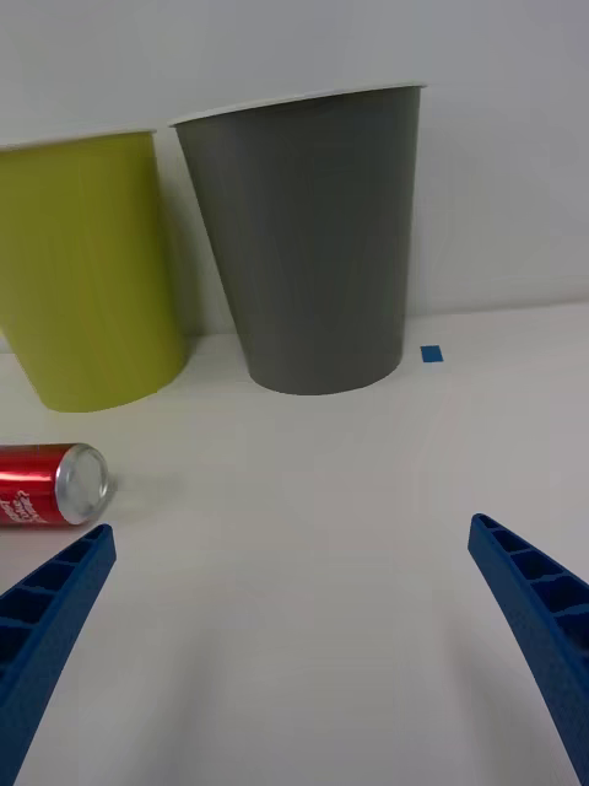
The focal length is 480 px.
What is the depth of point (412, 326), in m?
0.539
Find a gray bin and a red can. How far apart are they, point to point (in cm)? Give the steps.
Gray bin: at (309, 233), depth ~ 35.7 cm
Red can: at (30, 484), depth ~ 29.5 cm
Gap in the image plane ~ 24.7 cm
Depth gap = 35.7 - 29.5 = 6.2 cm
Straight-line distance = sqrt(gap in the image plane**2 + depth gap**2) = sqrt(24.7**2 + 6.2**2) = 25.5 cm
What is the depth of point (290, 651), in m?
0.224
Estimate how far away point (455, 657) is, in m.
0.212
